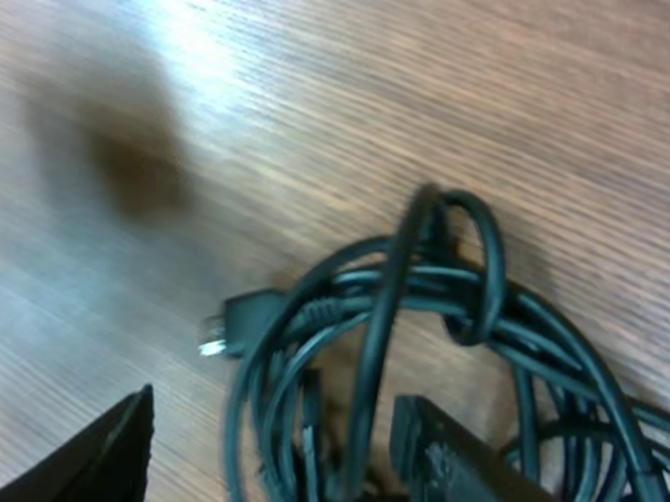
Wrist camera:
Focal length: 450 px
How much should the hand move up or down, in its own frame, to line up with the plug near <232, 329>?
Down: 0.9 in.
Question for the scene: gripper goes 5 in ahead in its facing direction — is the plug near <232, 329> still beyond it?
No.
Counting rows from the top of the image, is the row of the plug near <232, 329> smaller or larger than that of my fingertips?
Smaller.
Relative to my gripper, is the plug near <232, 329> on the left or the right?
left
